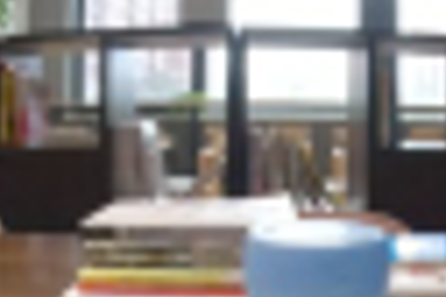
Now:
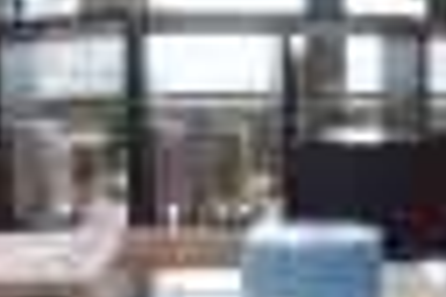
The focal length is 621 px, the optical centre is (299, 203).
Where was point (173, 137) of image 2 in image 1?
[265, 142]
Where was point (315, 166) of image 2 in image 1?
[395, 171]
